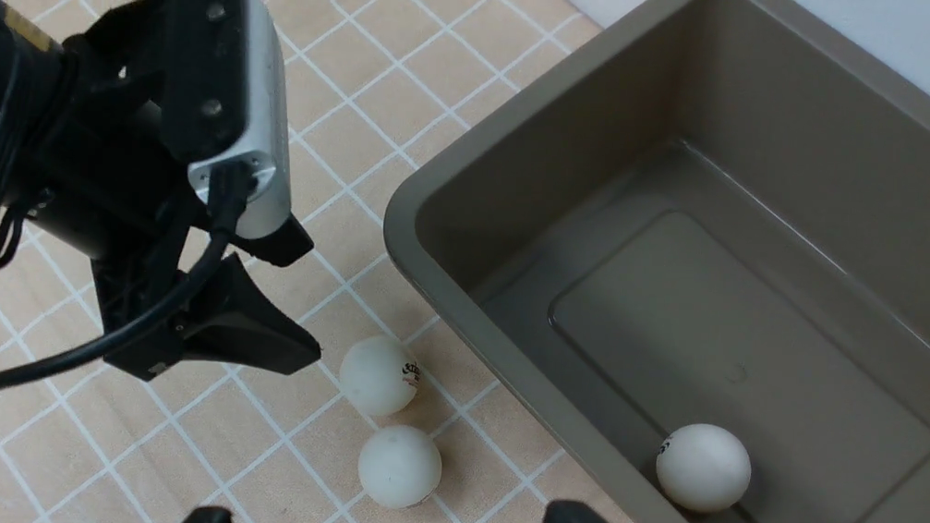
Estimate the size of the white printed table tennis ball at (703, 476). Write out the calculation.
Real span ≈ 3.9 cm
Edges: (703, 424), (703, 512)
Span in pixels = 512 - 424 = 88 px
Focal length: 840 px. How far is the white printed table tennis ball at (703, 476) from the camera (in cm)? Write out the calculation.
Distance from the camera = focal length · real span / span in pixels = 840 · 3.9 / 88 = 37.2 cm
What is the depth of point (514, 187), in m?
0.41
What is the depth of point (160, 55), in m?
0.26
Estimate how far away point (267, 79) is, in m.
0.25
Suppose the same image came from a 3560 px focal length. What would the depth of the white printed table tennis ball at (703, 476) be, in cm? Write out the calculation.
Distance from the camera = focal length · real span / span in pixels = 3560 · 3.9 / 88 = 157.8 cm
